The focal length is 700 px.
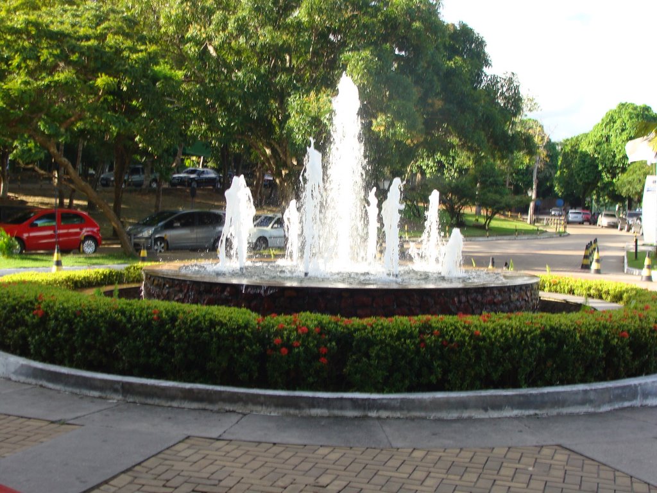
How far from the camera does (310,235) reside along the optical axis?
452 inches

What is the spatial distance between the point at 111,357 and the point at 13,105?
47.1 feet

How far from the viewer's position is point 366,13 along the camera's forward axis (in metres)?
19.2

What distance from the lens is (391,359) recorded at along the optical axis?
6141 millimetres

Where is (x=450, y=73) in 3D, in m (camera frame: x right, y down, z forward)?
(3.75, -5.31, 21.38)

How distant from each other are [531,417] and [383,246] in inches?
693

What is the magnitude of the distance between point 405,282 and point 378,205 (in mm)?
16231

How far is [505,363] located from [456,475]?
1830 millimetres

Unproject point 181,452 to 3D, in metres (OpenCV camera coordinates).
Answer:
(-1.06, 1.49, 5.03)

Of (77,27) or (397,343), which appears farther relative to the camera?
(77,27)

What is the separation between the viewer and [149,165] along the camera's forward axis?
4350 centimetres

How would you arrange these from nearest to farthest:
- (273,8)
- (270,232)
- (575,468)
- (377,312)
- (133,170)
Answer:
(575,468) < (377,312) < (273,8) < (270,232) < (133,170)

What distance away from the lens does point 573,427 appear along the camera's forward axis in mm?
5746

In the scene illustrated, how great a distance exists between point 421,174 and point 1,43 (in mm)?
36248

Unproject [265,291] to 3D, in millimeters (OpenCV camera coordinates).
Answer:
(-725, 524, 8062)

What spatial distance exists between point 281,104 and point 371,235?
8.40 meters

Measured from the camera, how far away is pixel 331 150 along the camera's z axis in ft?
64.2

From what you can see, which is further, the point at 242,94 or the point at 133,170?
the point at 133,170

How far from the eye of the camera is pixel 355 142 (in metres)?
16.6

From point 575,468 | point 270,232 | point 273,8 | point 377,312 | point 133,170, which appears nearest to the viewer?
point 575,468

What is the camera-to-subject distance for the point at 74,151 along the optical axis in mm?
42531

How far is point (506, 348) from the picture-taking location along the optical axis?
634cm

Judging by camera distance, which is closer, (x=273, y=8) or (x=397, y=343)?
(x=397, y=343)
